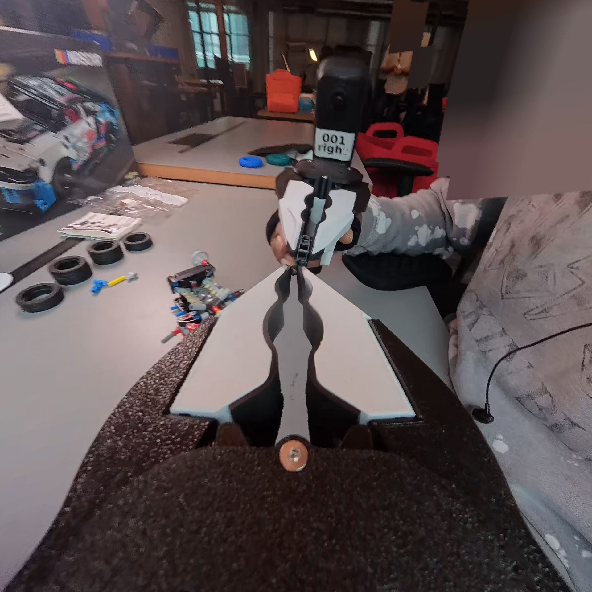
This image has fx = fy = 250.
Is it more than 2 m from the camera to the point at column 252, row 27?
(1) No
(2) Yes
2

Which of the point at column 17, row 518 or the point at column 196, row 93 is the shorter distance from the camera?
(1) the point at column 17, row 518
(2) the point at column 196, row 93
1

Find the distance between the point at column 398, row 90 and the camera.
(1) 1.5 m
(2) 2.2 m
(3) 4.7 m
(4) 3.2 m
4

